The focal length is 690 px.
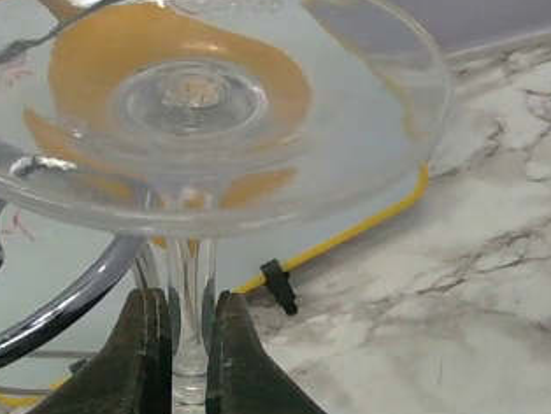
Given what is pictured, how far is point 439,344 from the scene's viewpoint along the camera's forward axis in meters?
0.44

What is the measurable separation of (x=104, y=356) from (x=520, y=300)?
1.260 feet

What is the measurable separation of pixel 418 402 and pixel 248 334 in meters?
0.33

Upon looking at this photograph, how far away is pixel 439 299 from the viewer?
45.9 cm

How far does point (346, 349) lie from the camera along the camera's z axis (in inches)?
17.91

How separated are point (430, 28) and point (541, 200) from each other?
0.691 ft

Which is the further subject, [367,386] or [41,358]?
[41,358]

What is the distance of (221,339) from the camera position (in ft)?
0.37

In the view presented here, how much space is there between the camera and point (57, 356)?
1.546ft

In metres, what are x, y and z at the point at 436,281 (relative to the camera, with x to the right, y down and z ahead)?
(0.107, 0.050, 0.470)

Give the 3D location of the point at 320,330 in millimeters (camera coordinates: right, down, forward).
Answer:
(30, 84, 471)

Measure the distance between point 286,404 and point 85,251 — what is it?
408 millimetres

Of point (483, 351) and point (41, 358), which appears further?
point (41, 358)

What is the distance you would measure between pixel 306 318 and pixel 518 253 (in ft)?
0.48

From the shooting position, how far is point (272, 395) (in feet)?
0.29

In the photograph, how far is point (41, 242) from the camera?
1.536ft

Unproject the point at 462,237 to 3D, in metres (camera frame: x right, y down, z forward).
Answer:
(0.129, 0.022, 0.487)

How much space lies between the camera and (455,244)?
48.5cm

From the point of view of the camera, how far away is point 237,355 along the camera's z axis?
104 mm
